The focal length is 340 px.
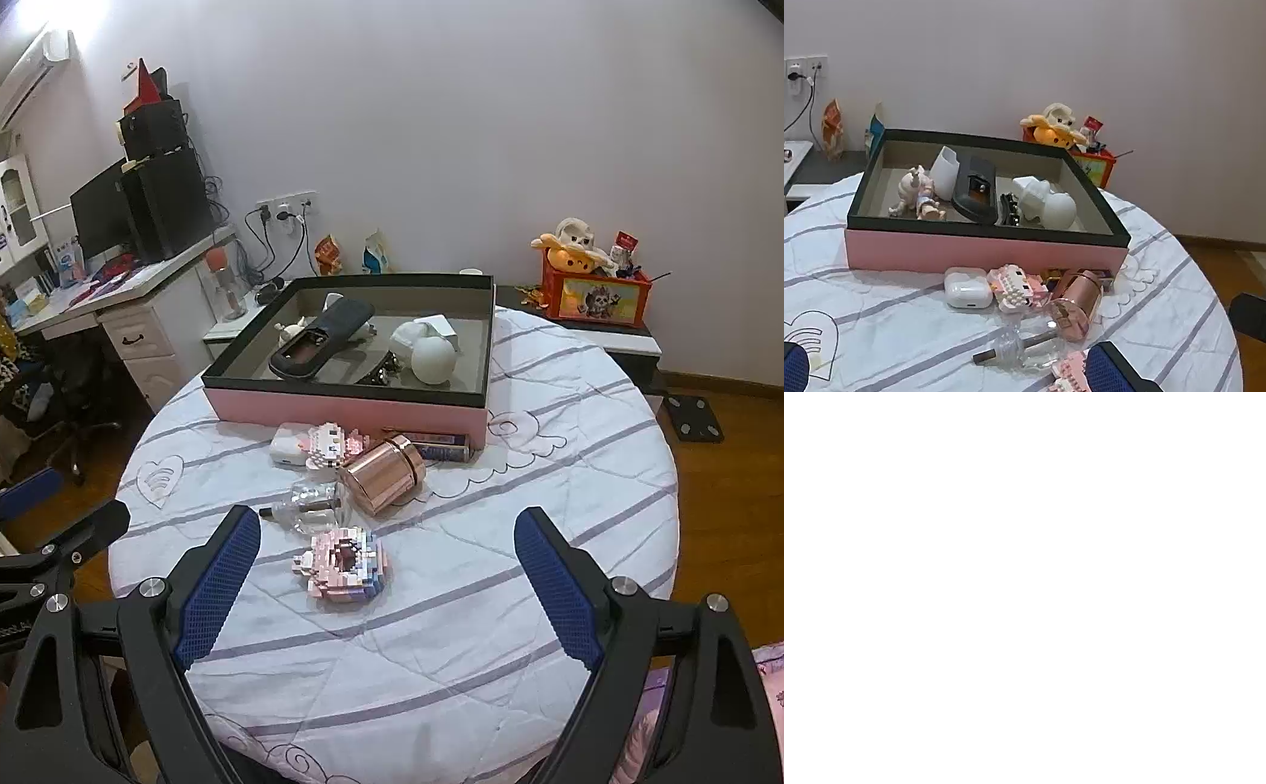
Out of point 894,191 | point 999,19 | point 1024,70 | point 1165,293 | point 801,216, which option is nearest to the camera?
point 801,216

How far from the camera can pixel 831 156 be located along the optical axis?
43.35 inches

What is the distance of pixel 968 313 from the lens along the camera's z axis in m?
0.28

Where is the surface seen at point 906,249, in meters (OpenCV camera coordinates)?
(-0.107, 0.048, 0.288)

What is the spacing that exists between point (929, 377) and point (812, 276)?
0.490ft

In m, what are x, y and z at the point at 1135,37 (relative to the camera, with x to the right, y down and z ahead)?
(0.517, -0.696, 1.317)

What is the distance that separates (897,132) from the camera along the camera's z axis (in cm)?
46.3

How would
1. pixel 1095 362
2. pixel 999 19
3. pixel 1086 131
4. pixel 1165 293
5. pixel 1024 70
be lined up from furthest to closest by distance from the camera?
pixel 1086 131
pixel 1024 70
pixel 999 19
pixel 1165 293
pixel 1095 362

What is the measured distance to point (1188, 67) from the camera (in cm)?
144.5

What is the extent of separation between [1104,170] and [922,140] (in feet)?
3.08

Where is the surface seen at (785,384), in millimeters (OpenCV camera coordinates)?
(-68, 54, 67)

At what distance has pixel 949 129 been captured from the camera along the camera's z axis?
131.2cm

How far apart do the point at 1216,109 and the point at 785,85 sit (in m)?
2.04

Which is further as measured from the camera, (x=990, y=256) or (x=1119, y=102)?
(x=1119, y=102)

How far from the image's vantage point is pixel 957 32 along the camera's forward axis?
1.13 metres

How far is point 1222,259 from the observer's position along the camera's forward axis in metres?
2.09

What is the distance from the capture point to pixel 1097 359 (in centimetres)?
10.2

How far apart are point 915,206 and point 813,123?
1.06 m

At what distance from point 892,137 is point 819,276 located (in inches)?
10.20

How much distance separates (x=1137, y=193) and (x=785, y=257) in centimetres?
169.9

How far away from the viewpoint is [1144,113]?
4.966 ft

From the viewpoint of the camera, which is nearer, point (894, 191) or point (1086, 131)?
point (894, 191)

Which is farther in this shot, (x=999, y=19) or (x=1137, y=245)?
(x=999, y=19)
